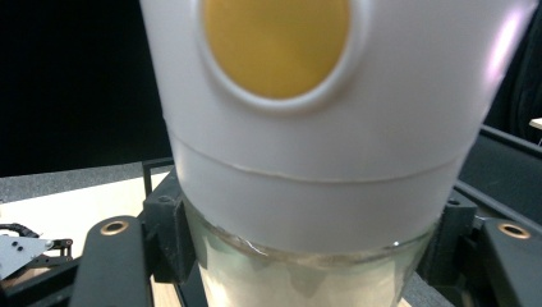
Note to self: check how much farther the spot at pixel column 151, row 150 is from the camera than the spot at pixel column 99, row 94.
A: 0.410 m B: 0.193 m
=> B
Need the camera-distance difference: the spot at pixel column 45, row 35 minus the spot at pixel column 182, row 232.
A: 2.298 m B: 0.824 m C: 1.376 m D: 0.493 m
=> B
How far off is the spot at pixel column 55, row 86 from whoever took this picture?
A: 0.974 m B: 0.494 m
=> A
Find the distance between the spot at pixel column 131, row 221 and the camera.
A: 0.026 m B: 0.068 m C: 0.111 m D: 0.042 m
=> B
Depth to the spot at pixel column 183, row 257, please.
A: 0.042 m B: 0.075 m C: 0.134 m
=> B
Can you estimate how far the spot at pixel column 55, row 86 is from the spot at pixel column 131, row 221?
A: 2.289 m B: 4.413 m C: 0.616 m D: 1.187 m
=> D
